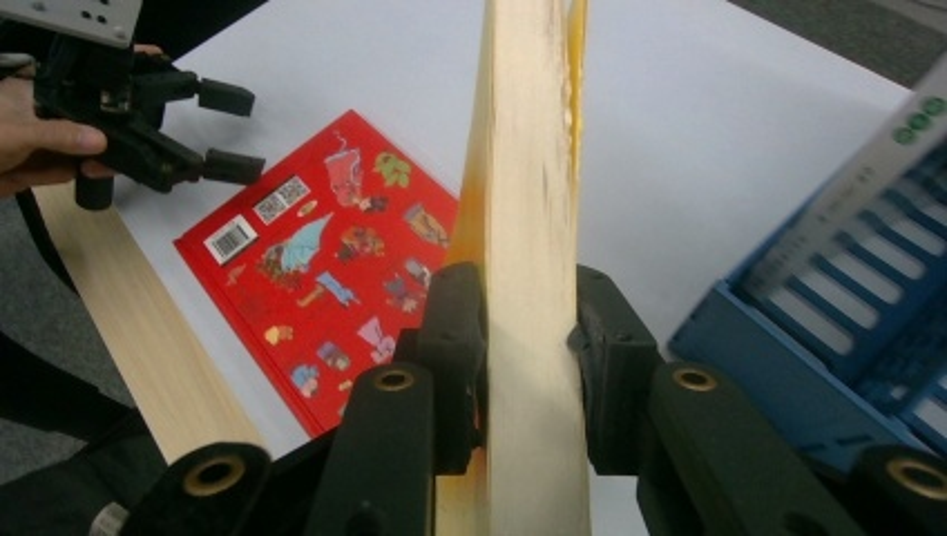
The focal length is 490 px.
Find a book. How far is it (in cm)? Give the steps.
Pixel: (313, 255)
Opposite edges: (244, 341), (444, 190)
Apparent size = √((444 - 244)² + (341 - 190)²) = 251 px
Physical size ≈ 17.4 cm
Distance from the camera = focal length × physical size / apparent size = 490 × 17.4 / 251 = 34.0 cm
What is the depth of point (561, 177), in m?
0.10
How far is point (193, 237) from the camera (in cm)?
36.9
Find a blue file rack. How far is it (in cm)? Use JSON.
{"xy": [829, 349], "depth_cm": 28.4}
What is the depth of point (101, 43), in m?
0.28
